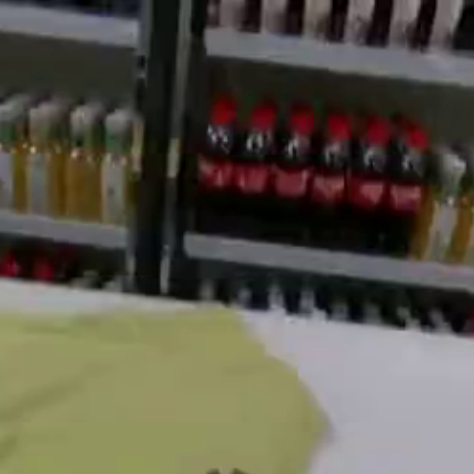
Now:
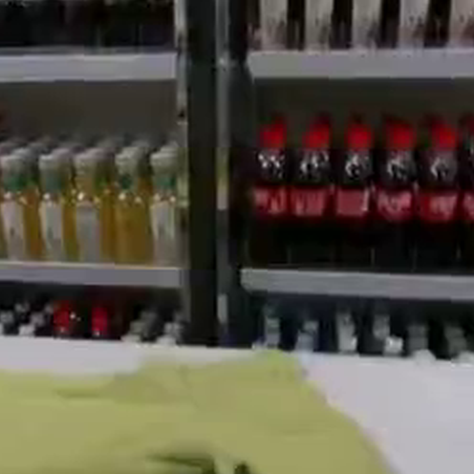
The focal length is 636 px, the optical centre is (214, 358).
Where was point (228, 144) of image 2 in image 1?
[181, 115]
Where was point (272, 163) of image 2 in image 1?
[220, 138]
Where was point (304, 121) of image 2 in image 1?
[252, 102]
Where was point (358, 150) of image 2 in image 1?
[299, 134]
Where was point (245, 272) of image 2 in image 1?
[188, 238]
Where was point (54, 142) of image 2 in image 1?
[7, 93]
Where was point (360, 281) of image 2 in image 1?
[292, 256]
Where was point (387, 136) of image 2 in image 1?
[326, 124]
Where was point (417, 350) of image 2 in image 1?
[338, 323]
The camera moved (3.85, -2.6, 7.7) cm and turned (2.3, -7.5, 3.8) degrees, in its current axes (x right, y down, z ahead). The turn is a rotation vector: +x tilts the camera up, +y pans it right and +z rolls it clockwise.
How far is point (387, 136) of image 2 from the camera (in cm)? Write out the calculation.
In image 1: (326, 124)
Lens distortion: small
With the camera's turn undone = (326, 124) rotated by (-2.3, 7.5, -3.8) degrees = (397, 136)
Shift in x = 397 − 387 = 10 px
Pixels from centre = 397 − 214 = 183 px
Depth = (focal length × move right − pixels from centre × move ahead) / shift = (636 × 3.85 − 183 × 7.7) / 10 = (2448.6 − 1409.1) / 10 = 1039.5 / 10 = 104.0 cm
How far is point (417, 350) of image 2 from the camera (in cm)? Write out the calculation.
In image 1: (338, 323)
Lens distortion: small
With the camera's turn undone = (338, 323) rotated by (-2.3, 7.5, -3.8) degrees = (425, 337)
Shift in y = 337 − 350 = -13 px
Pixels from centre = 337 − 358 = -21 px
Depth = (focal length × move down − pixels from centre × move ahead) / shift = (636 × (-2.6) − (-21) × 7.7) / (-13) = (-1653.6 − (-161.7)) / (-13) = -1491.9 / (-13) = 114.8 cm
